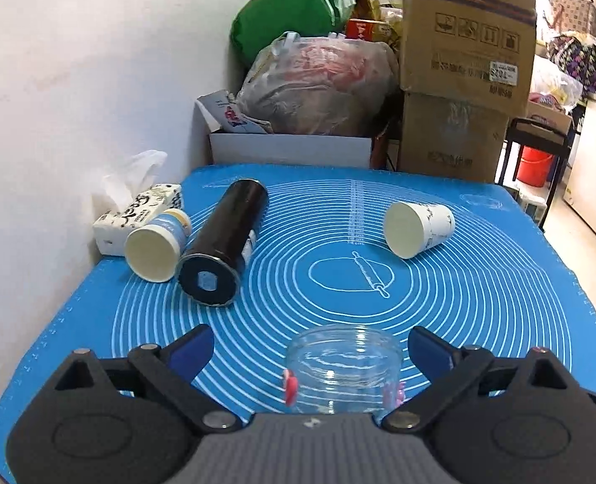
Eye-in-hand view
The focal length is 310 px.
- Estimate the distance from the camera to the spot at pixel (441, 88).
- Close to 49.5 centimeters.
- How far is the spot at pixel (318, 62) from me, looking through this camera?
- Close to 62.3 centimeters.
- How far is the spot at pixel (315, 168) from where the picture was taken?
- About 64.3 centimeters.
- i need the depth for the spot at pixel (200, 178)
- Looks like 61.9 centimeters.
